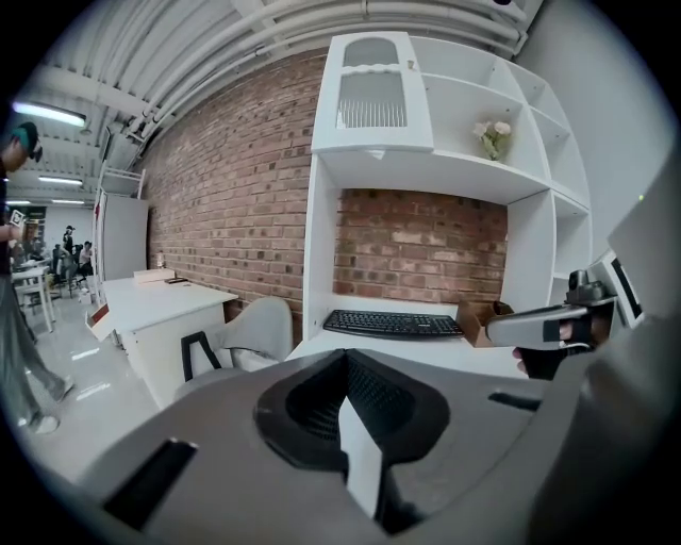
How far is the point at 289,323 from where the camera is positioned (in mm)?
642

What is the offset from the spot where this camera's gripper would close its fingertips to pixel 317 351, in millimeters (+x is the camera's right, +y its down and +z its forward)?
(-70, 154, 270)

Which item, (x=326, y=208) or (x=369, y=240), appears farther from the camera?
(x=369, y=240)

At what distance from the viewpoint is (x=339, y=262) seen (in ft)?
2.295

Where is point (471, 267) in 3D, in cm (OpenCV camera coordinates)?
(55.3, -1.1, 57.9)

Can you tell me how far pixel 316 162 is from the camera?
1.200 ft

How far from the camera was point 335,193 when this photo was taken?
549 millimetres

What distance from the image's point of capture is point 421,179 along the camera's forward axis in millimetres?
445

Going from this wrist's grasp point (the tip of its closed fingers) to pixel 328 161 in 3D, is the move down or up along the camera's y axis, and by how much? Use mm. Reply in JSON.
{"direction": "up", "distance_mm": 357}

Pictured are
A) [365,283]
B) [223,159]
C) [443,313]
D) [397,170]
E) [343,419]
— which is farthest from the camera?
[223,159]

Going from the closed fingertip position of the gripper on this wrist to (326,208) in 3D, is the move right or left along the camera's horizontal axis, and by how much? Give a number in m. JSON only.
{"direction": "left", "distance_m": 0.057}

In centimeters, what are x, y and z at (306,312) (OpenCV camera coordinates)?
(-9.3, 11.2, 41.2)

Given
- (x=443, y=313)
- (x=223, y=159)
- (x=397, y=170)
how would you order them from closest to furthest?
1. (x=397, y=170)
2. (x=443, y=313)
3. (x=223, y=159)

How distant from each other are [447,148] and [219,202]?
1230 mm

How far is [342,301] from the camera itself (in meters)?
0.633

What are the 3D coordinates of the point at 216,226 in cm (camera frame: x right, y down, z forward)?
(-78.8, -27.7, 84.3)

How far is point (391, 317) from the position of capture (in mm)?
543

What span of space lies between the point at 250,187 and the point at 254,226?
226 mm

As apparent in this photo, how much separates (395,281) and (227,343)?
2.753ft

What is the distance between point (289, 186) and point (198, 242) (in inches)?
31.57

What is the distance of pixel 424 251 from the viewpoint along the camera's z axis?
24.39 inches

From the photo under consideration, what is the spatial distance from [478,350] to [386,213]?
591 millimetres

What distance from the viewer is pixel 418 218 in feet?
1.999

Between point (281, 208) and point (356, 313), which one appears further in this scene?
point (281, 208)

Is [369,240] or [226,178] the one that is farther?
[226,178]

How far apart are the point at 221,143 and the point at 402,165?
4.067 ft

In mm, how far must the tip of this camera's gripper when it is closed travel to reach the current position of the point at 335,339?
375
